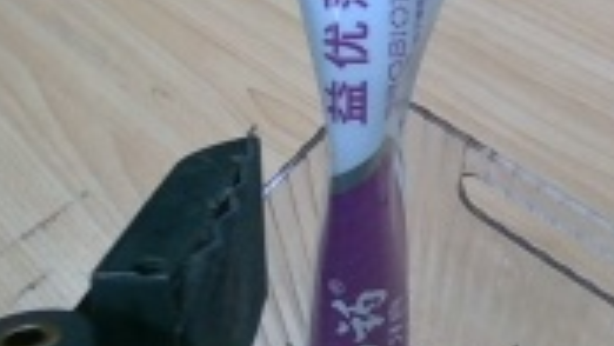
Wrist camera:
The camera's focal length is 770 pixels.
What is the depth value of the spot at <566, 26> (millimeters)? 344
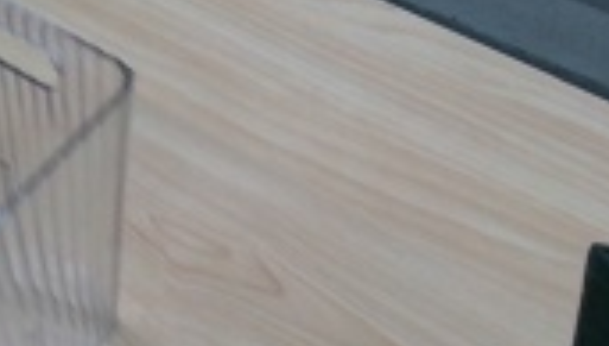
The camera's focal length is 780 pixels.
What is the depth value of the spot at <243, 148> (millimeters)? 336
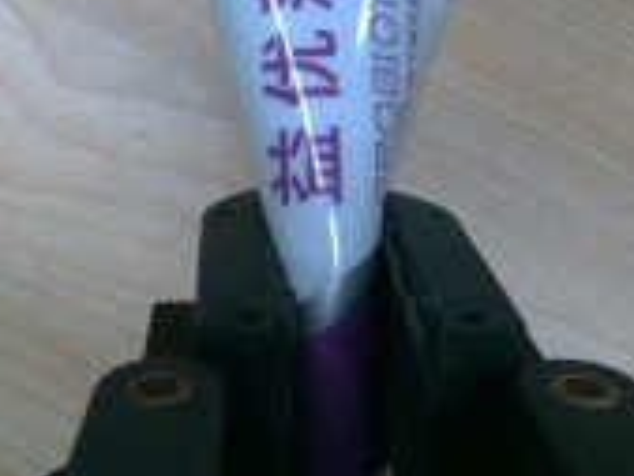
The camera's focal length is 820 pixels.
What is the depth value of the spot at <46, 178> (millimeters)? 166
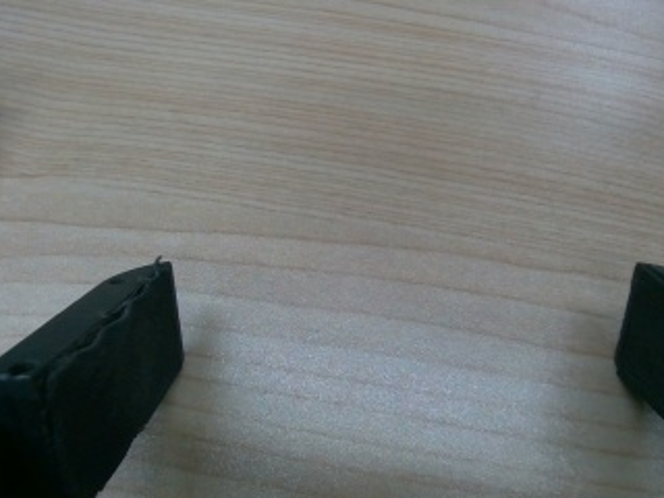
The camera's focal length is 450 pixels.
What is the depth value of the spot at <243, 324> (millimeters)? 102
